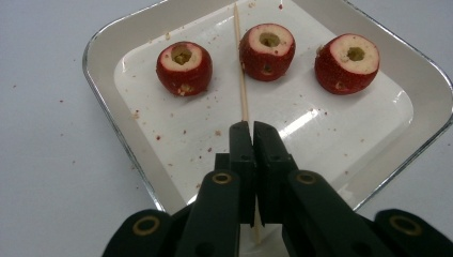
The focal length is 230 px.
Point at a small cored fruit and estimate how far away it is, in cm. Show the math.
Pixel: (184, 61)
Opposite edges: (156, 69), (212, 69)
Apparent span = 212 - 156 = 56 px
Actual span: about 2.8 cm
Depth = focal length * actual span / apparent span = 230 * 2.8 / 56 = 11.5 cm
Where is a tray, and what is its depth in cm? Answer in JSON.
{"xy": [356, 136], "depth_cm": 11.8}
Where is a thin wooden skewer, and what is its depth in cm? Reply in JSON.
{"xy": [244, 104], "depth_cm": 12.5}
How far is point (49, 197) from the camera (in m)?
0.107
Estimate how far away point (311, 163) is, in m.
0.112
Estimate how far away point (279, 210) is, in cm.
7.5
